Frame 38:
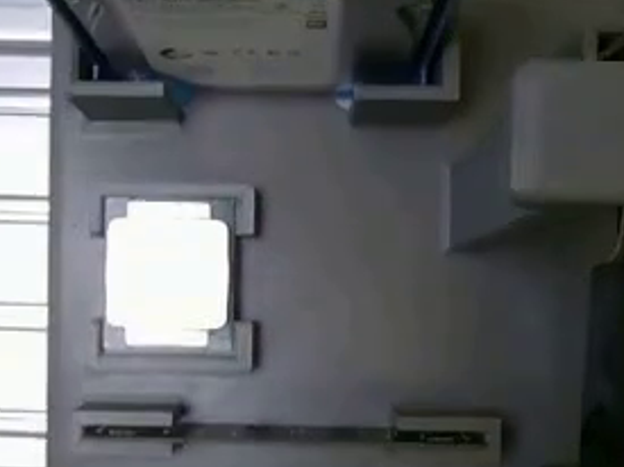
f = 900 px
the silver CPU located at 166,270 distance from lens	30.6 centimeters.
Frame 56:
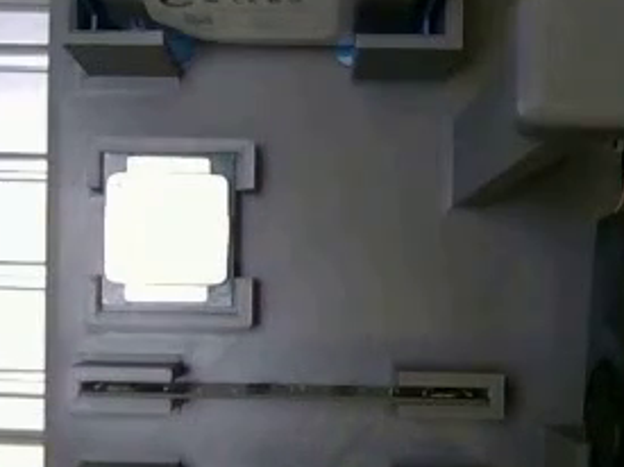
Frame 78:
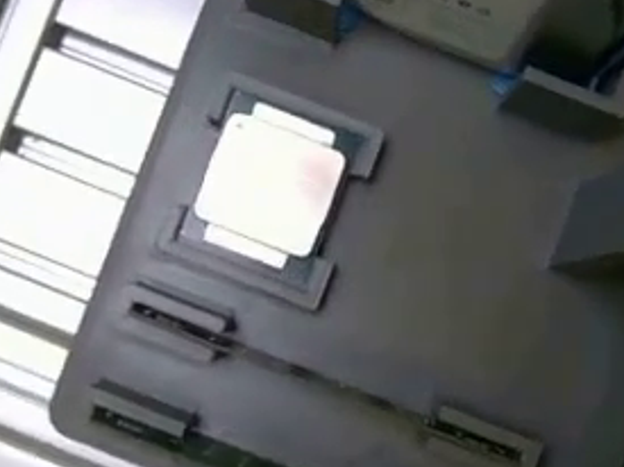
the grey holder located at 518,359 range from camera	30.7 centimeters.
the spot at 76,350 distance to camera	30.8 centimeters.
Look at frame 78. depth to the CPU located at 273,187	29.9 centimeters.
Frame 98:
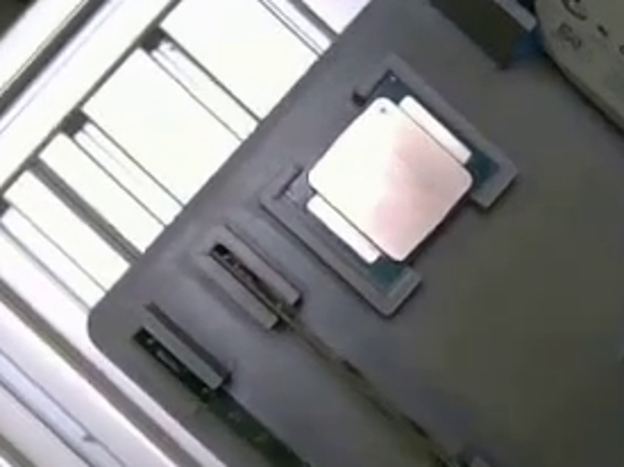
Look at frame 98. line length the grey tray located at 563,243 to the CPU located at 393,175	6.3 centimeters.
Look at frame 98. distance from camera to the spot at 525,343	29.9 centimeters.
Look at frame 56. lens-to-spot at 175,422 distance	31.1 centimeters.
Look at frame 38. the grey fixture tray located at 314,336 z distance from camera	31.7 centimeters.
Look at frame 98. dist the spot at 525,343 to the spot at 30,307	17.0 centimeters.
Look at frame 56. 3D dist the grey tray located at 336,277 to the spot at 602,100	14.7 centimeters.
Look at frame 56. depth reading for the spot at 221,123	32.2 centimeters.
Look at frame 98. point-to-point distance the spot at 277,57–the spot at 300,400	11.7 centimeters.
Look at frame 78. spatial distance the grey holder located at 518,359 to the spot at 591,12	11.7 centimeters.
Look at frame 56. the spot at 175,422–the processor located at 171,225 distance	7.0 centimeters.
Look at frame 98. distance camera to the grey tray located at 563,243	30.3 centimeters.
